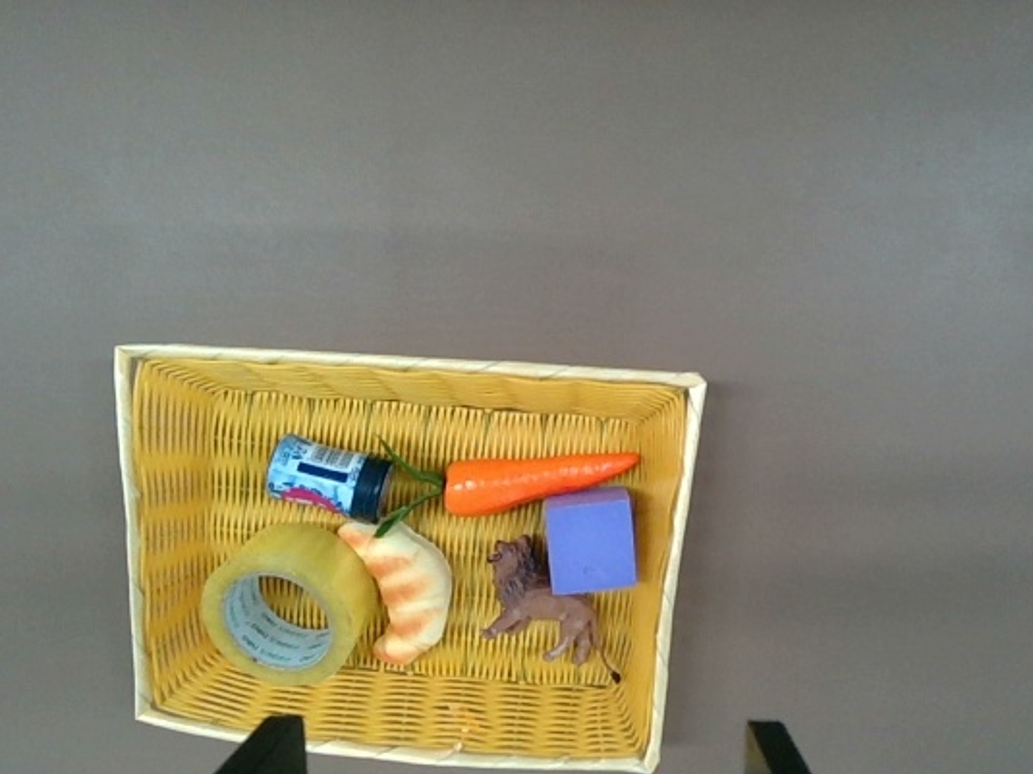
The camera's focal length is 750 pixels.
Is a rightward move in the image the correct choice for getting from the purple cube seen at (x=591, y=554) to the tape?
No
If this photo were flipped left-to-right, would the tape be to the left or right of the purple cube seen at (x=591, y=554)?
Right
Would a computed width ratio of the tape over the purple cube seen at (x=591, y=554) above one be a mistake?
No
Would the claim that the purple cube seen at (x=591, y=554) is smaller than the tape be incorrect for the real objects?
No
